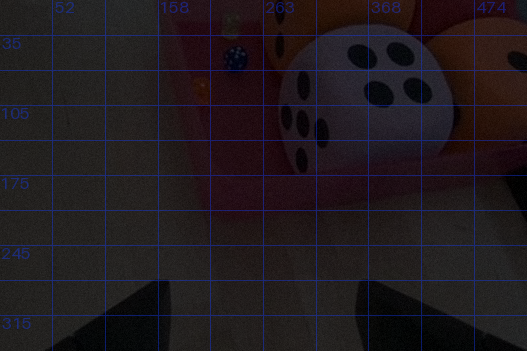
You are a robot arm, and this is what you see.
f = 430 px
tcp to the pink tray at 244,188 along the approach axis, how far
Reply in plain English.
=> The forward distance from the fingertips along the gripper's pointing direction to the pink tray at 244,188 is 12.9 cm.
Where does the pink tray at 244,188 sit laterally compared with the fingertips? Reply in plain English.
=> The side offset from the fingertips to the pink tray at 244,188 works out to 0.2 cm to the left.
